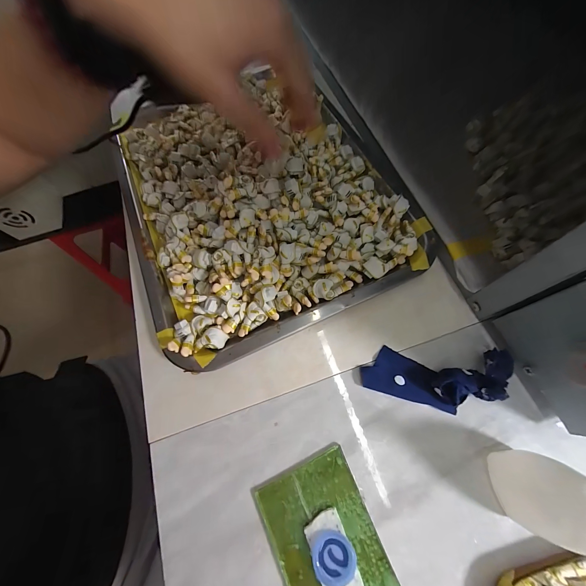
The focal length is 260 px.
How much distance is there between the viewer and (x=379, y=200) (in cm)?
25.6

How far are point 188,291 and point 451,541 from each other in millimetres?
266

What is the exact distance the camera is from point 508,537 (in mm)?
171

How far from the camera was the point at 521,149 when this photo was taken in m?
0.255

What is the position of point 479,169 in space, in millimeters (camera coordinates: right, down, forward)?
(183, -121, 257)

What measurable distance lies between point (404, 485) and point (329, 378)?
0.287 feet

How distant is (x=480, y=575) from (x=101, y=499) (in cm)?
32.1

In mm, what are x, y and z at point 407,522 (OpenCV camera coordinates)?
(77, 156, 177)

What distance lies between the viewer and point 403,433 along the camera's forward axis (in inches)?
7.82

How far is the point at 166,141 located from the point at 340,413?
33.1 cm

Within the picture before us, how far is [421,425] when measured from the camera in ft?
0.654

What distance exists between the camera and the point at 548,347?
0.175 meters

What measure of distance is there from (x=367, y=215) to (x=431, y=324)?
116 millimetres

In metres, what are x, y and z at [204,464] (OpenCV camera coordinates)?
(-0.067, 0.129, 0.197)

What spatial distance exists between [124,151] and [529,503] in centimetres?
47.8

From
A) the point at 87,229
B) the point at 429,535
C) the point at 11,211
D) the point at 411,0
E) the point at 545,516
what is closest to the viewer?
the point at 545,516

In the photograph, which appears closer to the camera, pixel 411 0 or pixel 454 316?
pixel 454 316

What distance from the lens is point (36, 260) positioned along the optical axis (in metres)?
1.022

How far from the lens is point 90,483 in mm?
259

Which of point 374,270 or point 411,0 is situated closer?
point 374,270

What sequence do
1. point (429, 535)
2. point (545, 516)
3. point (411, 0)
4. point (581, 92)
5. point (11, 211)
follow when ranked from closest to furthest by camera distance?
point (545, 516) → point (429, 535) → point (581, 92) → point (411, 0) → point (11, 211)

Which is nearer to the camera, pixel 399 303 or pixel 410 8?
pixel 399 303

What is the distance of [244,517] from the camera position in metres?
0.185
